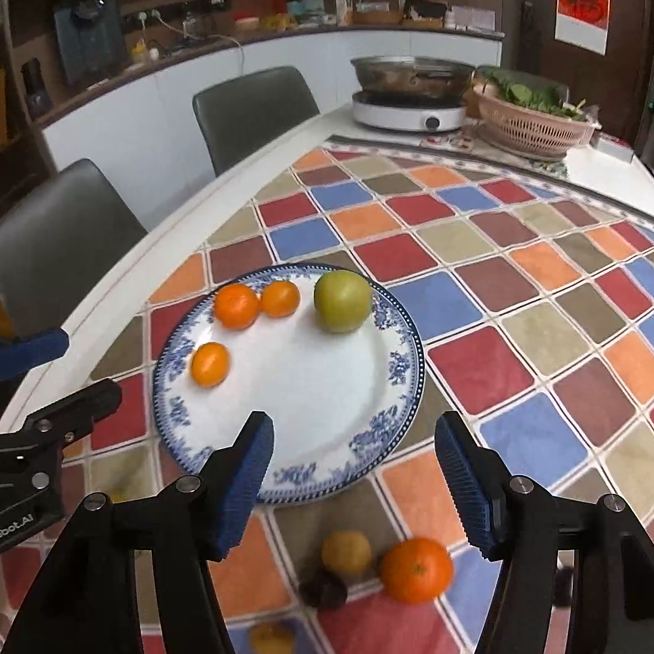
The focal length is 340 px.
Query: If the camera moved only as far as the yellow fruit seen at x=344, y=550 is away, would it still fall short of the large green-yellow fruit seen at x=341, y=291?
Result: Yes.
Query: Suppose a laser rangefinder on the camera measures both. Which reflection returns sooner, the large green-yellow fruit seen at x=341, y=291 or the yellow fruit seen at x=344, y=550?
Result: The yellow fruit.
